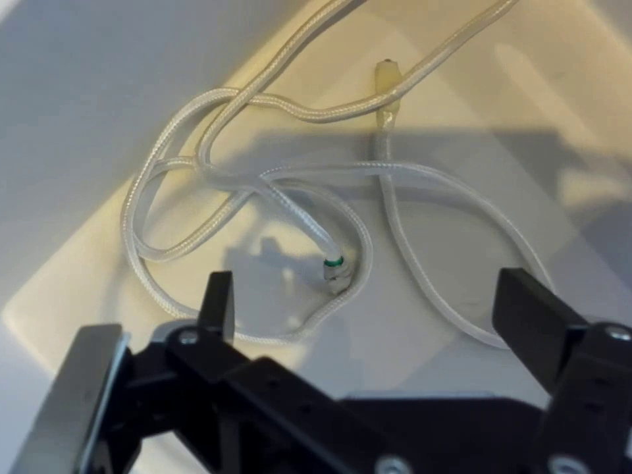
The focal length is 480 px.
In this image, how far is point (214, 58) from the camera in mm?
239

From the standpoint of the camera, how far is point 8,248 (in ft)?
0.749

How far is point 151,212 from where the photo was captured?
26.6cm

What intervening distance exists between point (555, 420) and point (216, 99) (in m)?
0.225

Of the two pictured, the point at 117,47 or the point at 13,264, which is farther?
the point at 13,264

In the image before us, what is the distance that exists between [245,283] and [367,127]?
10.8 centimetres

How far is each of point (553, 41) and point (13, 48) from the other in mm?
244

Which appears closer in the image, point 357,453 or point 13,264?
point 357,453

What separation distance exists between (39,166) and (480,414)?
0.190m

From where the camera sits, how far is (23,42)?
140 millimetres

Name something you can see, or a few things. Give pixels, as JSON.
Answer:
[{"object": "thin white braided cord", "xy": [320, 117]}, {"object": "green band", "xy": [333, 263]}]

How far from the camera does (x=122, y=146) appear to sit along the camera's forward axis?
0.778 ft

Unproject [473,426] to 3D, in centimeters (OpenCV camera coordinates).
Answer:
(2.8, 3.4, 8.9)

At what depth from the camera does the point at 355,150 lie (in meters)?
0.262

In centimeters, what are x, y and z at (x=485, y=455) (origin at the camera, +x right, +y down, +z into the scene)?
(2.8, 3.6, 8.3)

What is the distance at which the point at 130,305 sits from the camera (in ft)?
0.891

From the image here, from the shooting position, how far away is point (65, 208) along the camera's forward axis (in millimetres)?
241
